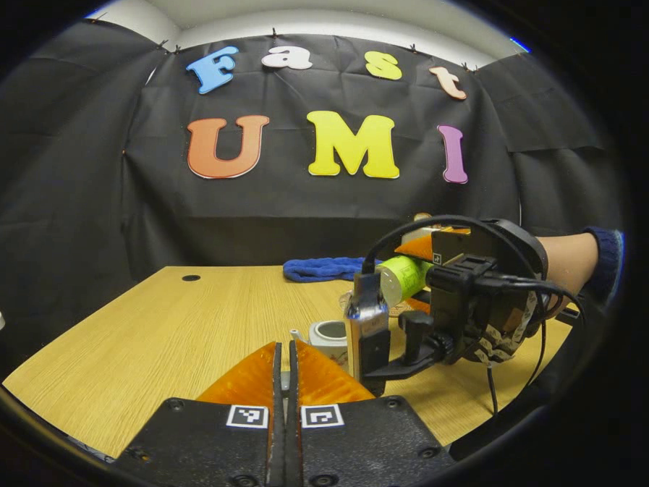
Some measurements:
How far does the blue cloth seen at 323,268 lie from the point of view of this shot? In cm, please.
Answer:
Maybe 62.6 centimetres.
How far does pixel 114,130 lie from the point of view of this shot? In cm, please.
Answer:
Maybe 48.3 centimetres.
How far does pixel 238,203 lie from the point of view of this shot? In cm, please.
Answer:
Maybe 70.3 centimetres.
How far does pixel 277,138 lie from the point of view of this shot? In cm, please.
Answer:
Maybe 71.5 centimetres.
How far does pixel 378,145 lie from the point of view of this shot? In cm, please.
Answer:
Maybe 76.9 centimetres.
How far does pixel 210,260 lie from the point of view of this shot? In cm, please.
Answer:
Maybe 70.7 centimetres.
